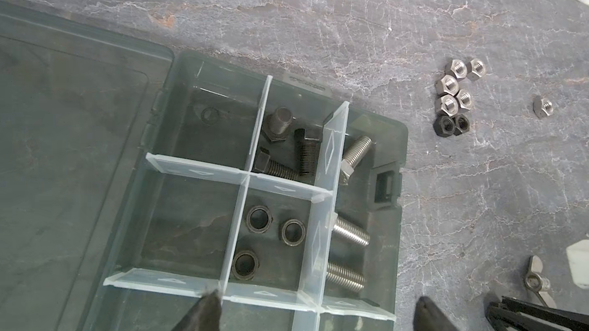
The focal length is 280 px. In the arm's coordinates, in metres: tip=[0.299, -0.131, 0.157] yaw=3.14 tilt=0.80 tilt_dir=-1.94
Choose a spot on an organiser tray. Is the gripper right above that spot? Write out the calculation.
Organiser tray: at (394, 231)
Going straight down, the gripper lands at: (252, 265)
Error right in the image: about 0.108 m
Error up in the image: about 0.023 m
Image right, in the arm's axes = (cos(yaw), sin(yaw)) = (cos(3.14), sin(3.14)) = (-1.000, 0.002)
Image up, in the arm's axes = (-sin(yaw), cos(yaw)) = (-0.002, -1.000)
Move = error right * image right + error up * image up = 0.108 * (-1.000, 0.002) + 0.023 * (-0.002, -1.000) = (-0.108, -0.023) m
Target = tip + move = (0.299, -0.131) + (-0.108, -0.023) = (0.191, -0.154) m
Length of the move = sqrt((-0.108)^2 + (-0.023)^2) = 0.110 m
Lined up (within 0.02 m)? 0.110 >= 0.02, so no
